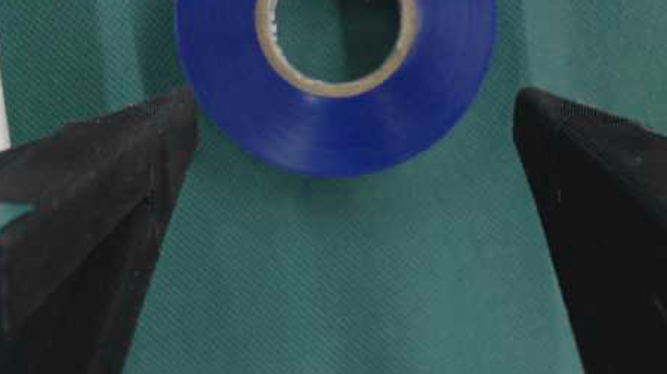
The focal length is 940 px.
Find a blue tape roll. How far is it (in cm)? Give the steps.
Position in the image: (308, 130)
Edge pixels: (176, 17), (494, 17)
Apparent size = 494 - 176 = 318 px
True size ≈ 7.4 cm
Depth = focal length · true size / apparent size = 940 · 7.4 / 318 = 21.9 cm
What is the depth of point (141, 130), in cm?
14.2
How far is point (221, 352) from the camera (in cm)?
23.6
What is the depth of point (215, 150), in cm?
23.6
